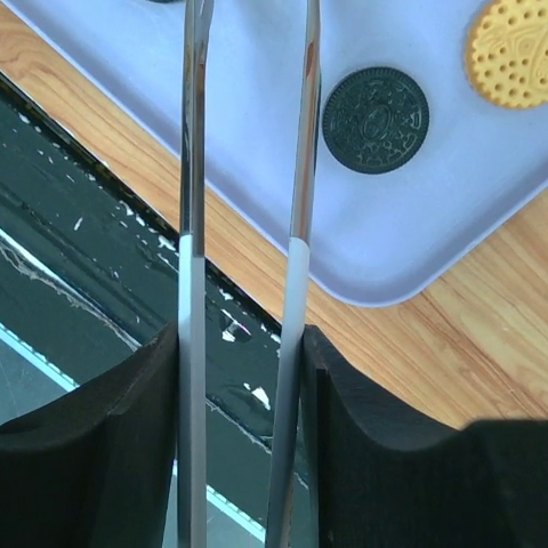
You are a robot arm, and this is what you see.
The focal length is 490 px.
Would you say the gripper sits to the left of the golden cookie seen at (531, 34)? Yes or no?
Answer: yes
Does moving the gripper forward 4.8 cm result in the fingertips stopping short of the golden cookie seen at (531, 34)? Yes or no?
Answer: yes
Would the round black cookie seen at (376, 109) be close enough for the gripper if its fingertips can move just 20 cm? Yes or no?
Answer: yes
